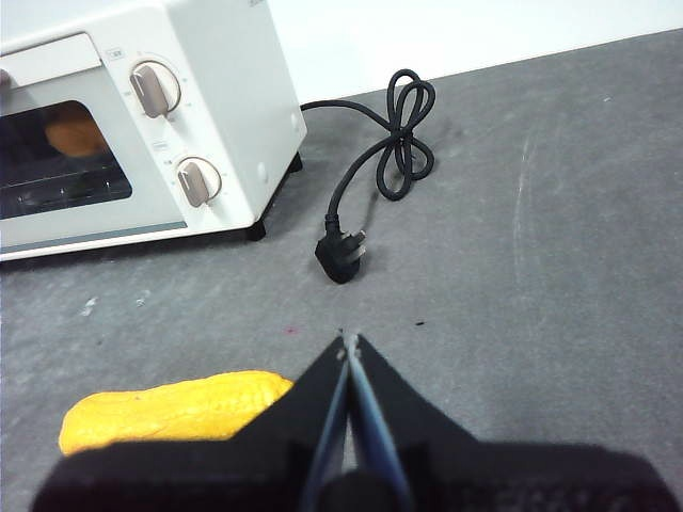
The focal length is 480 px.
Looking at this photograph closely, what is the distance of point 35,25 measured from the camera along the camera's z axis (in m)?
0.348

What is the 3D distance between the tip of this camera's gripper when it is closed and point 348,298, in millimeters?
212

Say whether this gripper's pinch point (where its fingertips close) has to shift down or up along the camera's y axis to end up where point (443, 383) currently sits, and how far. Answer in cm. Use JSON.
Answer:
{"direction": "down", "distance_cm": 4.5}

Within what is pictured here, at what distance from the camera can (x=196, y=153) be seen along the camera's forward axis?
0.376m

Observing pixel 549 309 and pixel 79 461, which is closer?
pixel 79 461

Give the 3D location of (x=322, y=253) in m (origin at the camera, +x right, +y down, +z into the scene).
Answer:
(-0.020, -0.001, 0.354)

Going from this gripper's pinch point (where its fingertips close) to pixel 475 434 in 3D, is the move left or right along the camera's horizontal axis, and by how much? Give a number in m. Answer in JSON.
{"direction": "right", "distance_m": 0.061}

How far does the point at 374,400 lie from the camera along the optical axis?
0.302 feet

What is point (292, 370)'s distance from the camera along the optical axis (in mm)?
300

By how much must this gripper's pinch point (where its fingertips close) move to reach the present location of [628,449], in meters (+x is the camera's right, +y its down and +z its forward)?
(0.122, 0.060, 0.078)

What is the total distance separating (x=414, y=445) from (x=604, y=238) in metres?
0.310

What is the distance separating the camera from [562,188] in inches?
15.47

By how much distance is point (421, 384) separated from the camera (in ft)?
0.878

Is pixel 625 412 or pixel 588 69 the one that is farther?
pixel 588 69

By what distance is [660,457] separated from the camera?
206 mm

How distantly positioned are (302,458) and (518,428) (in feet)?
0.643

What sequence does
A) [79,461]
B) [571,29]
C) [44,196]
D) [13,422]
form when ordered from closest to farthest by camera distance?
[79,461] → [13,422] → [44,196] → [571,29]

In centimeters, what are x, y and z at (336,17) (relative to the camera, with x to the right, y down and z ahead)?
(-1.9, -34.0, 69.3)

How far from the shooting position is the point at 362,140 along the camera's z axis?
1.941 feet

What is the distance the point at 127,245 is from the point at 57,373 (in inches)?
6.99

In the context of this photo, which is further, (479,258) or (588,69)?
(588,69)

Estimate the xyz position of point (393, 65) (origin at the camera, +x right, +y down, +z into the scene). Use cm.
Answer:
(6.4, -28.3, 72.2)

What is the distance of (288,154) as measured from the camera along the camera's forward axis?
0.502 m

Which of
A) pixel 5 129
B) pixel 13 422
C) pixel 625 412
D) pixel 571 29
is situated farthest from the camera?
pixel 571 29

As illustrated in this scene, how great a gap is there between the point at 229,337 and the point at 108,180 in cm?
18.4

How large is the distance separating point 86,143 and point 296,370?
25.8cm

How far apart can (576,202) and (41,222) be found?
46.7 cm
